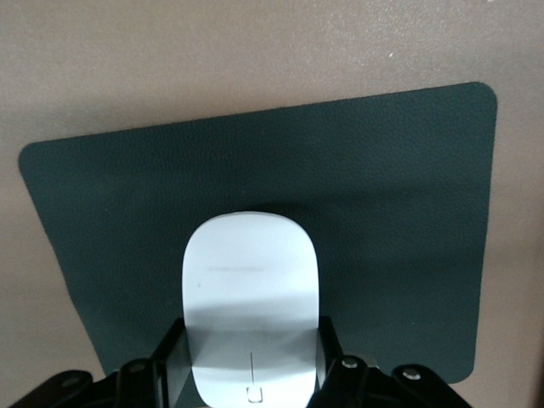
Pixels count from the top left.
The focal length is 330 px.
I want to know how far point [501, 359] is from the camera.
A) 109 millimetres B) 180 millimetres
B) 180 millimetres
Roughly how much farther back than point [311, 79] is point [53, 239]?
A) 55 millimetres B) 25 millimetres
B) 25 millimetres
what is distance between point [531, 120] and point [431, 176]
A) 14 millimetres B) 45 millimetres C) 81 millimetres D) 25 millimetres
B) 45 millimetres
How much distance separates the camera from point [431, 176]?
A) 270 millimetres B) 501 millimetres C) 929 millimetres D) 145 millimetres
D) 145 millimetres
